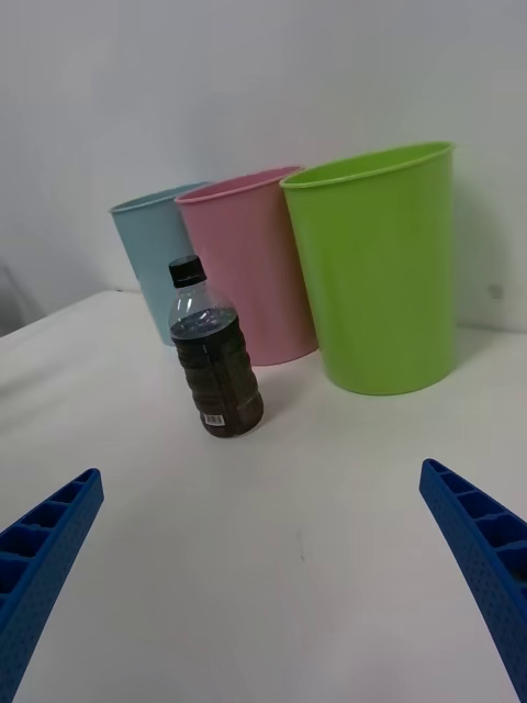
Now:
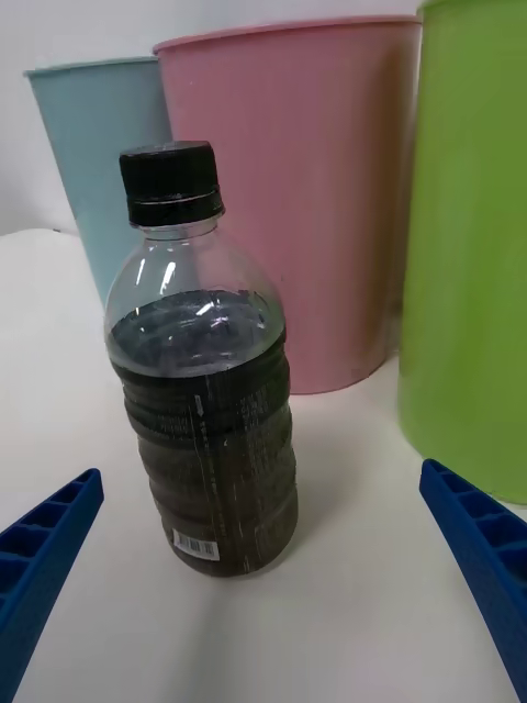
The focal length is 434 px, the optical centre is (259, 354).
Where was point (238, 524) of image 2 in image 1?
[230, 404]
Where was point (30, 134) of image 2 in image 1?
[97, 227]
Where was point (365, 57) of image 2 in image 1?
[268, 198]
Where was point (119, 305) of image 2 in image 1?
[172, 319]
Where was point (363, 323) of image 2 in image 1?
[302, 319]
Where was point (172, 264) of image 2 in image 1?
[190, 299]
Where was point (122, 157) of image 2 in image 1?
[169, 266]
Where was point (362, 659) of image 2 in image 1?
[285, 453]
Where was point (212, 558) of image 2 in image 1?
[221, 424]
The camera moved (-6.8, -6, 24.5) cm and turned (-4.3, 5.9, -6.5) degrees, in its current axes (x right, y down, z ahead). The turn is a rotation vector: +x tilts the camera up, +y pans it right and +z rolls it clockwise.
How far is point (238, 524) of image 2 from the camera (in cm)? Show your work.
Match in image 1: (230, 404)
Lens distortion: small
Corrected for the turn = (230, 404) rotated by (4.3, -5.9, 6.5) degrees = (181, 366)
Shift in y = 366 - 524 = -158 px
Pixels from centre = 366 - 354 = 12 px
Depth = (focal length · move down - pixels from centre · move ahead) / shift = (434 · (-6) - 12 · 24.5) / (-158) = (-2604 - 294) / (-158) = -2898 / (-158) = 18.3 cm
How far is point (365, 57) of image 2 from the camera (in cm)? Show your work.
Match in image 1: (268, 198)
Lens distortion: too large to triangulate
Depth by eye ≈ 20.6 cm
